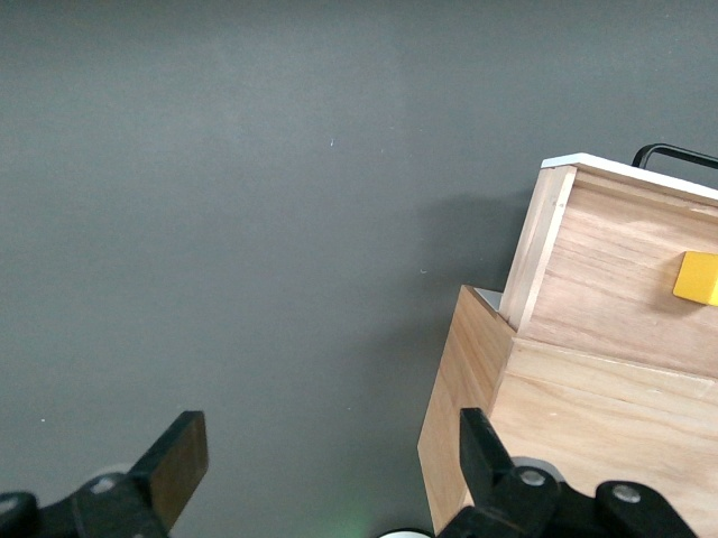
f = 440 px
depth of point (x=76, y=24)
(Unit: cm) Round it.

52 cm

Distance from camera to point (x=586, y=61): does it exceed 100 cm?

no

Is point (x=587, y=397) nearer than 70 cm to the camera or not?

yes

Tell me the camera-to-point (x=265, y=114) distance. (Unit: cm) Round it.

54 cm

